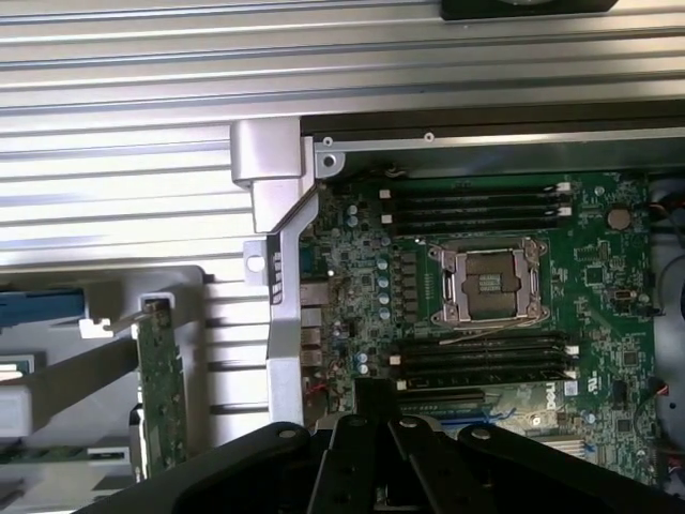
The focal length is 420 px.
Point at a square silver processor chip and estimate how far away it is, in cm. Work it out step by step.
Pixel: (490, 275)
Edges: (442, 286), (539, 282)
Size in pixels = sqrt((539 - 442)**2 + (286 - 282)**2) = 97 px
True size ~ 8.2 cm
Distance = focal length * true size / size in pixels = 420 * 8.2 / 97 = 35.5 cm
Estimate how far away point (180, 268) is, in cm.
37.4
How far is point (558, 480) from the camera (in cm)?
8.7
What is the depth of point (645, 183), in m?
0.360
